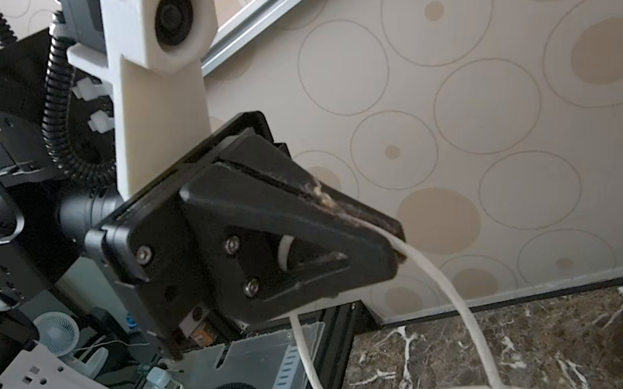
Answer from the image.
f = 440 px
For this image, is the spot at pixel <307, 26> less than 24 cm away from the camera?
nope
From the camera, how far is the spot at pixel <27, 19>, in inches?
approx. 23.2 in
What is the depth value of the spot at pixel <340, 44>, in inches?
approx. 18.8 in
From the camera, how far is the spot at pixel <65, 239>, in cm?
approx. 25.7 cm
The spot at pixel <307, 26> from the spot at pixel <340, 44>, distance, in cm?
approx. 4.0 cm
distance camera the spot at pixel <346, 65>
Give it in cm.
approx. 48.9 cm
